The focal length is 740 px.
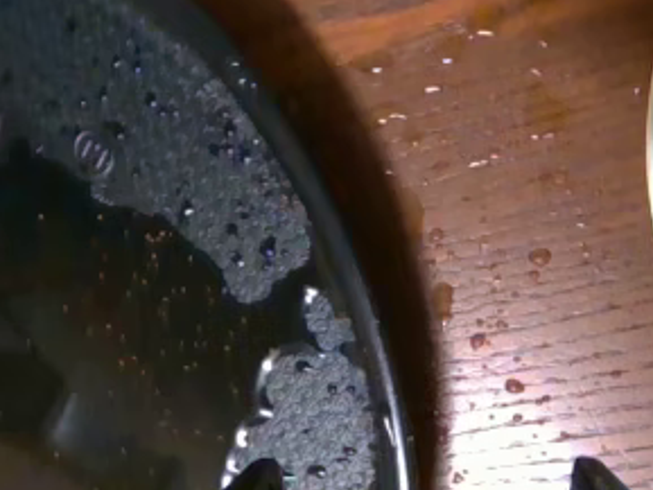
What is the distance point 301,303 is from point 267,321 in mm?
13

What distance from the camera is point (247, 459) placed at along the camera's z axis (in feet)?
0.746

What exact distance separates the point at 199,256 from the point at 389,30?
0.085 meters

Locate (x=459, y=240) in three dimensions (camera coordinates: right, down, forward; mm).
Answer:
(36, -1, 193)

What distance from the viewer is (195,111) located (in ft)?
0.700

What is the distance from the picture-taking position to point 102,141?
8.91 inches

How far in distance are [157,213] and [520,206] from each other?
0.107 m

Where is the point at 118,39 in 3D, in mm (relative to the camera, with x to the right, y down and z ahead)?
(-58, -58, 217)

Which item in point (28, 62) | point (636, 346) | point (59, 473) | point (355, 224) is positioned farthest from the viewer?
point (59, 473)

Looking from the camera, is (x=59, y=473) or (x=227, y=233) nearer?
(x=227, y=233)

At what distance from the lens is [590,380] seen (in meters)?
0.186

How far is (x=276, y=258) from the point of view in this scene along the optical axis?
212 millimetres

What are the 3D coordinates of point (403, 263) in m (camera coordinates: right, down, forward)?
(0.022, 0.005, 0.200)

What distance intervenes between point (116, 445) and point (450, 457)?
0.362 feet

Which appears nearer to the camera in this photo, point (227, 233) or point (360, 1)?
point (360, 1)

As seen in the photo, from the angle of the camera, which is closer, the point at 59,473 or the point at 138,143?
the point at 138,143

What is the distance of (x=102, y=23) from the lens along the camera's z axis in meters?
0.218

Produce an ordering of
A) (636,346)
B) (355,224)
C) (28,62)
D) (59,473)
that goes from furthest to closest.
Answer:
(59,473) > (28,62) > (355,224) > (636,346)

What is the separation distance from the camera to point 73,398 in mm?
249

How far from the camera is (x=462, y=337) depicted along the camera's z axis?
197 millimetres

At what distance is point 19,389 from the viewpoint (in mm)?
257

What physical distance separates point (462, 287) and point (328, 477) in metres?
0.071

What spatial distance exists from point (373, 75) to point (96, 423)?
5.69 inches
